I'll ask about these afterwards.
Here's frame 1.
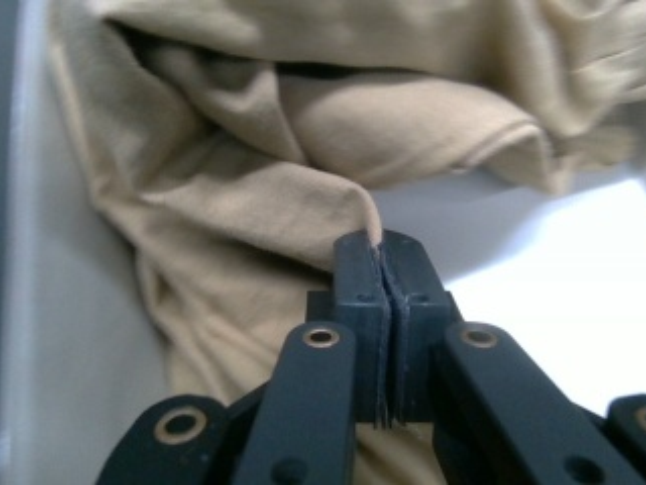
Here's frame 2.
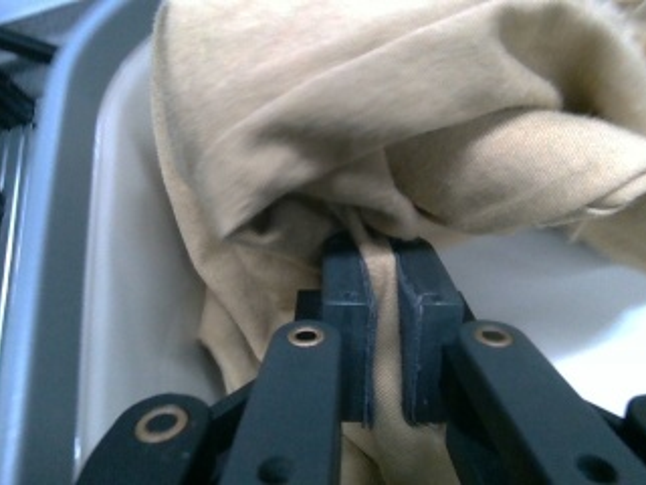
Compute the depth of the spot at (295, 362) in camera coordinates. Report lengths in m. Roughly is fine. ~0.06m
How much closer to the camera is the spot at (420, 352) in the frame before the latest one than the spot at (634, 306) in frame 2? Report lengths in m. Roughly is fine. 0.07m
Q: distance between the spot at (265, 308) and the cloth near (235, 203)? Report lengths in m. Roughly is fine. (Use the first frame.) ~0.03m
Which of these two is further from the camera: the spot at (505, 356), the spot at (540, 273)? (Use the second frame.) the spot at (540, 273)
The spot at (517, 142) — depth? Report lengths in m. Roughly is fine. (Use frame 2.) ~0.07m
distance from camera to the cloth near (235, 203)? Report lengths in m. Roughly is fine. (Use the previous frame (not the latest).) ~0.10m
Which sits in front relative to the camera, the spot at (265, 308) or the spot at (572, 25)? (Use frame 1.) the spot at (572, 25)
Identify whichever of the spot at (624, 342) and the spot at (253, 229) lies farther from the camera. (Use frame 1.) the spot at (624, 342)
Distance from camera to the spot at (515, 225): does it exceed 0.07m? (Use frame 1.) yes
